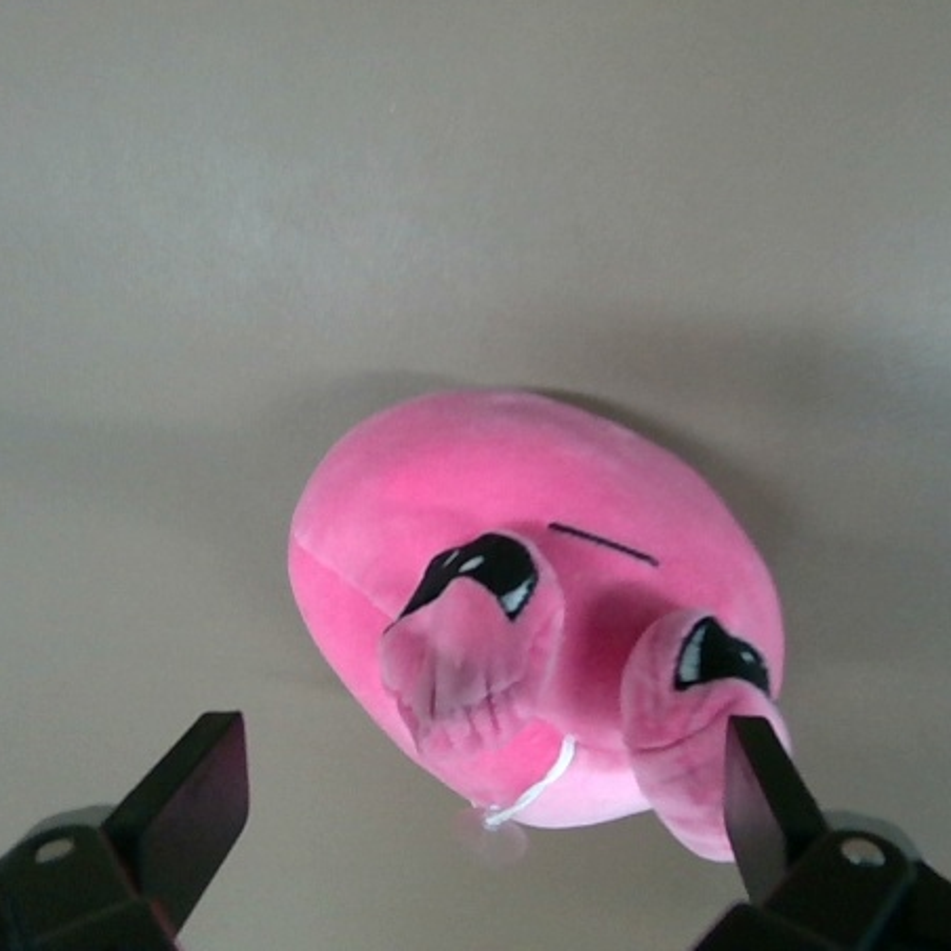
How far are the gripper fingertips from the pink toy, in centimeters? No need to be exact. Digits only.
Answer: 5
